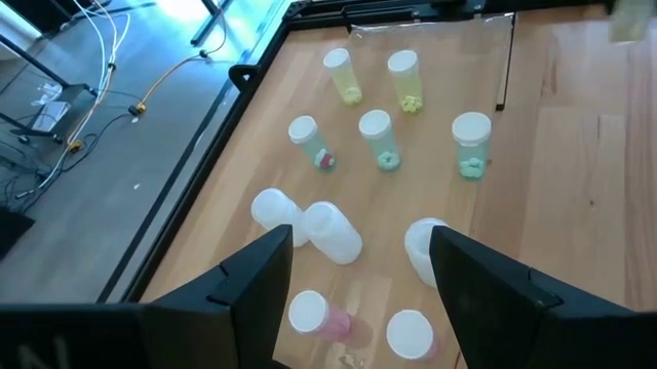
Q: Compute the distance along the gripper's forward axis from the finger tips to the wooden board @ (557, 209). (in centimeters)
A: 25.8 centimetres.
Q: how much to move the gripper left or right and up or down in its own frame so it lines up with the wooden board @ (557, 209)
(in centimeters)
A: 25.4 centimetres to the right, 10.0 centimetres down.
